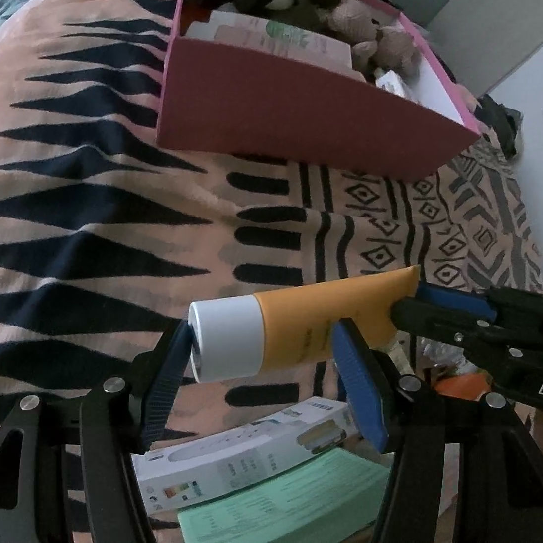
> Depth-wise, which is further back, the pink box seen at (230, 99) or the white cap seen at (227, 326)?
pink box
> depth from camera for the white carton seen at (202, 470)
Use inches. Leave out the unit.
5.0
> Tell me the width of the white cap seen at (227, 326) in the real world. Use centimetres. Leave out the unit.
2.6
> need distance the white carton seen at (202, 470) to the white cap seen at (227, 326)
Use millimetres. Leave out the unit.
92
